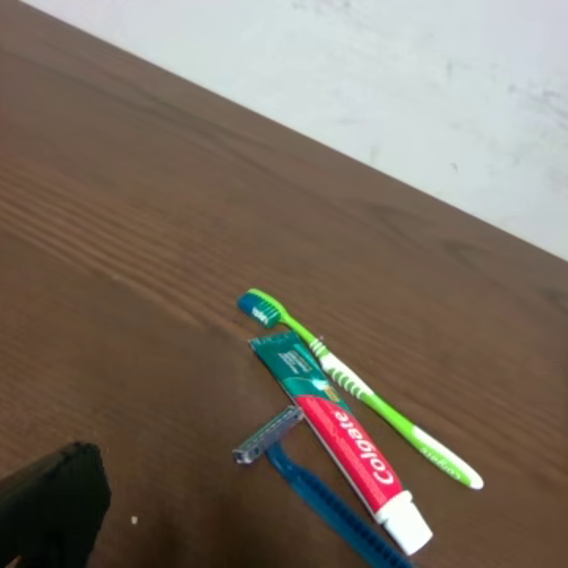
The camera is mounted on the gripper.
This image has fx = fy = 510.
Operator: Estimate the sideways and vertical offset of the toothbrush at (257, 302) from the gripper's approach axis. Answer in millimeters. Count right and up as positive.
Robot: -51, -84
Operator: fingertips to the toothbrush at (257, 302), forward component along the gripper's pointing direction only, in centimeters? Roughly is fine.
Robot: 22
